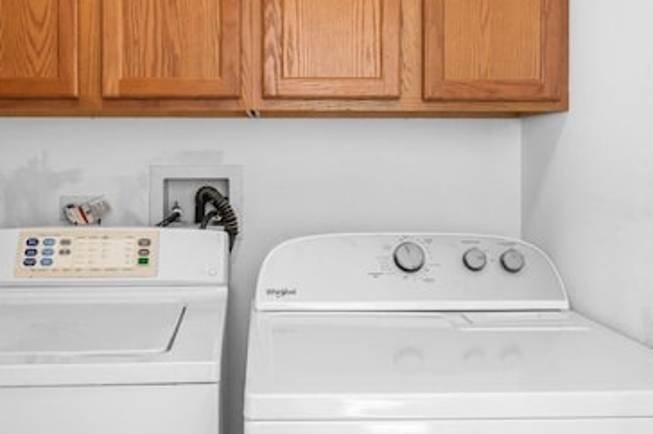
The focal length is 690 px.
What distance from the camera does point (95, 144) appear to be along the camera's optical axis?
2061 mm

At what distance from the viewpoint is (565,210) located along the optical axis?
6.01 ft

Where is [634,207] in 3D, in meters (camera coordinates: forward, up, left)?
(1.48, 0.02, -0.65)

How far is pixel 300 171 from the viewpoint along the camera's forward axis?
83.0 inches

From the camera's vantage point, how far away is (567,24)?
5.69 feet

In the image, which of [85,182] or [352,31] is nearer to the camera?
[352,31]

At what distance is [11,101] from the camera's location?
1.68 meters

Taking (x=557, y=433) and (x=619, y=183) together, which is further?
(x=619, y=183)

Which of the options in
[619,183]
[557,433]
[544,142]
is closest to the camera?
[557,433]

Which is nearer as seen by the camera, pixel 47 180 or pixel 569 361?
pixel 569 361

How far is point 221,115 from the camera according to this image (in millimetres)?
1990

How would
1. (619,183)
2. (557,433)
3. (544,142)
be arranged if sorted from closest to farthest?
(557,433) → (619,183) → (544,142)

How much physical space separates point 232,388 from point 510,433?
3.74 feet

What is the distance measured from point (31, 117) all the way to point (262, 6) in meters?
0.84

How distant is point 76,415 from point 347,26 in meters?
1.07

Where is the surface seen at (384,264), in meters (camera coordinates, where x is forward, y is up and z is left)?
(1.81, -0.12, -0.15)

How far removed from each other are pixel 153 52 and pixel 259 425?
3.23 ft

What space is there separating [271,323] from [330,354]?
0.30 meters

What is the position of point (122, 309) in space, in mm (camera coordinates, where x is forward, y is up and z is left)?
(1652, -219, 488)

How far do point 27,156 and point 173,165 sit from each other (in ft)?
1.44

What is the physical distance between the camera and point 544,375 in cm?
123

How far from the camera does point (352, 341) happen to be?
1453mm

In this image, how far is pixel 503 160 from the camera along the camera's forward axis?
2.15 meters
